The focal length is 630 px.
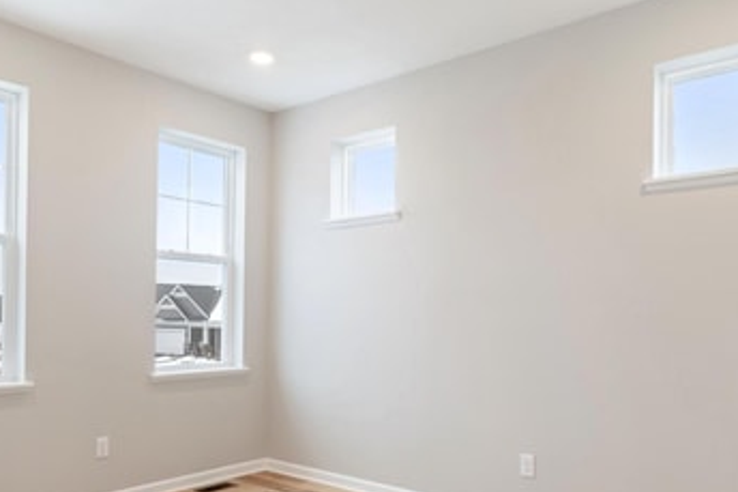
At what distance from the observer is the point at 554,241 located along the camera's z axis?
133 inches

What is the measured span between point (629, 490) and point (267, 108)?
3548 mm

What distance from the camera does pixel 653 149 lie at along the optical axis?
10.3 ft

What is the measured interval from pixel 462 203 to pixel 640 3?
4.34ft

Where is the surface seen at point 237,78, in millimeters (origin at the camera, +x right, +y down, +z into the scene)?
(-865, -1078, 4281)

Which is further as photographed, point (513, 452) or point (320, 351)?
point (320, 351)

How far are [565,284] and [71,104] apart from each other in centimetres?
296

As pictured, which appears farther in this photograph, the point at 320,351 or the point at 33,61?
the point at 320,351

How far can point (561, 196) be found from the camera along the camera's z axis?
3.38m

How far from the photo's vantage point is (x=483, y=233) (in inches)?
144

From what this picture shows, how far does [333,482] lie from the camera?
13.9 feet

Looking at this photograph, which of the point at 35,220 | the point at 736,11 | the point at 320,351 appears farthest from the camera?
the point at 320,351

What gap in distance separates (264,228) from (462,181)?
172 cm

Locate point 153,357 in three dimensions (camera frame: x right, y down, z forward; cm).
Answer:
(-139, 73, 402)

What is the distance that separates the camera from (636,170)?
3151 millimetres

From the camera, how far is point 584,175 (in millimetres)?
3312

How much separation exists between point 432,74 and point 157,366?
102 inches

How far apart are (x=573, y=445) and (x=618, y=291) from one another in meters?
0.83

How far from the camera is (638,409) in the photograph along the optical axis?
9.83 feet

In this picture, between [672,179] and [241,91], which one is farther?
[241,91]

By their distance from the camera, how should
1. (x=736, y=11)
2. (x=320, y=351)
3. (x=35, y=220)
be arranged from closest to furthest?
1. (x=736, y=11)
2. (x=35, y=220)
3. (x=320, y=351)

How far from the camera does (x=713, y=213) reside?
2.89 meters

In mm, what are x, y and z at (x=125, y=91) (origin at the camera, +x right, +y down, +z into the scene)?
(-1505, -937, 4022)
